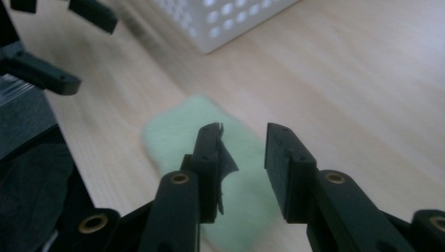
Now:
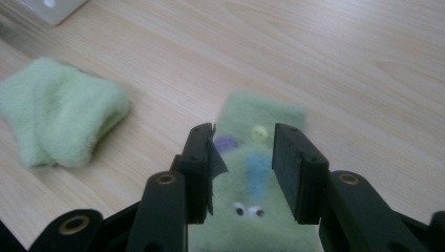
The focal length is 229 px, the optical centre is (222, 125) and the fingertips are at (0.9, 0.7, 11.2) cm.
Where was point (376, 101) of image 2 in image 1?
out of view
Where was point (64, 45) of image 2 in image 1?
[212, 78]
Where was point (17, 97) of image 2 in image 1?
[172, 138]
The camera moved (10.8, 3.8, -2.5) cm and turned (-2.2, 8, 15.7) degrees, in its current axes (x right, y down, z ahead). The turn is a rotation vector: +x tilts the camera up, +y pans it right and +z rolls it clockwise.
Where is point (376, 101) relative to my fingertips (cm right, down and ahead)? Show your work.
In image 1: out of view, so can't triangulate
Depth by eye: about 16.8 cm
Right of the camera = (x - centre x) * depth / focal length = (376 - 222) * 16.8 / 229 = 11.3 cm
Down from the camera = (y - centre y) * depth / focal length = (101 - 125) * 16.8 / 229 = -1.8 cm
Offset = (right, down, depth) - fingertips = (11.3, -1.8, 16.8) - (0.9, 0.7, 11.2) = (10.4, -2.5, 5.6) cm
If I closed now, would that point be between the fingertips? no
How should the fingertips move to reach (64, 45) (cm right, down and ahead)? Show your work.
In image 1: (212, 78)
Lens distortion: small
With the camera's turn undone = (212, 78) rotated by (2.2, -8, -15.7) degrees = (166, 77)
Parallax in x = 166 - 64 = 102 px
Pixels from centre = 166 - 222 = -56 px
Depth = (focal length * move right - pixels from centre * move ahead) / parallax = (229 * 10.8 - (-56) * (-2.5)) / 102 = (2473.2 - 140) / 102 = 2333.2 / 102 = 22.9 cm
Right of the camera: about -16.0 cm
Down from the camera: about -8.1 cm
Offset = (right, down, depth) - fingertips = (-16.0, -8.1, 22.9) - (0.9, 0.7, 11.2) = (-16.9, -8.8, 11.7) cm
If I closed now, would that point be between the fingertips? no
